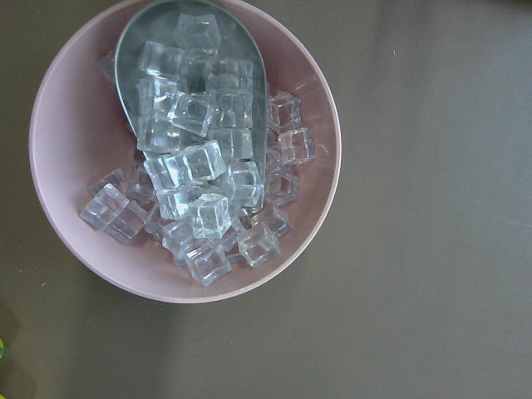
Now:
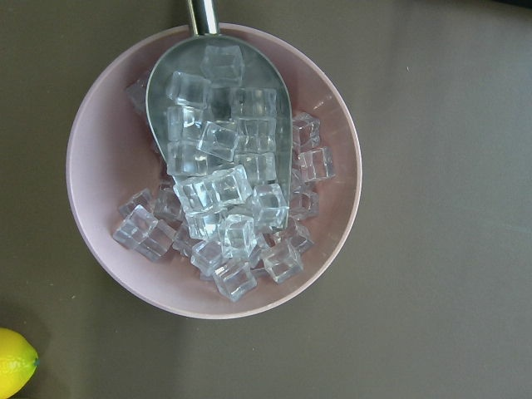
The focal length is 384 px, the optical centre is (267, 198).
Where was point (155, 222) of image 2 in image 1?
[126, 202]
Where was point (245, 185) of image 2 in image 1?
[219, 162]
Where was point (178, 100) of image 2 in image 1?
[150, 71]
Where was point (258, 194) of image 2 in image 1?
[233, 171]
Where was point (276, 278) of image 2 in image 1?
[252, 262]
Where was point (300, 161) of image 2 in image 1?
[280, 143]
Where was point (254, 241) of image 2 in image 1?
[229, 223]
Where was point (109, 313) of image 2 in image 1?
[80, 302]
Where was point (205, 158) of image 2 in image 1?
[178, 134]
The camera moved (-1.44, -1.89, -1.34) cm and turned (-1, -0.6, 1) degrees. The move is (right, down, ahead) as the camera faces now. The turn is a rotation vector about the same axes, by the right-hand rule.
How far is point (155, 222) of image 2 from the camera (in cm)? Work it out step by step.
Match in image 1: (126, 202)
Lens distortion: small
Without the rotation = (126, 202) rotated by (1, 0.6, -1) degrees = (131, 198)
Parallax in x = 131 - 155 = -24 px
Pixels from centre = 131 - 267 = -136 px
Depth = (focal length * move right - pixels from centre * move ahead) / parallax = (384 * (-1.44) - (-136) * (-1.34)) / (-24) = (-552.96 - 182.24) / (-24) = -735.2 / (-24) = 30.6 cm
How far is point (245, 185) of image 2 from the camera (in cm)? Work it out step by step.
Match in image 1: (219, 162)
Lens distortion: small
Without the rotation = (219, 162) rotated by (1, 0.6, -1) degrees = (222, 156)
Parallax in y = 156 - 185 = -29 px
Pixels from centre = 156 - 198 = -42 px
Depth = (focal length * move down - pixels from centre * move ahead) / parallax = (384 * (-1.89) - (-42) * (-1.34)) / (-29) = (-725.76 - 56.28) / (-29) = -782.04 / (-29) = 27.0 cm
